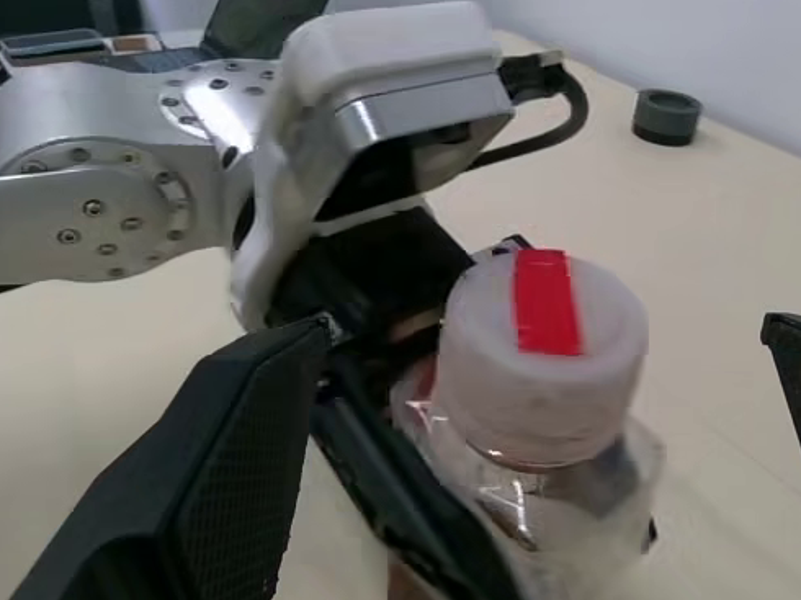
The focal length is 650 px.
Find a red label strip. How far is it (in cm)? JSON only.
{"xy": [545, 301], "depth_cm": 12.5}
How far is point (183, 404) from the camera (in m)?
0.070
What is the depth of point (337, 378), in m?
0.153
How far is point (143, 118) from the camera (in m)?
0.192
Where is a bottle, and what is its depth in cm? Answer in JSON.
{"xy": [519, 419], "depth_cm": 11.8}
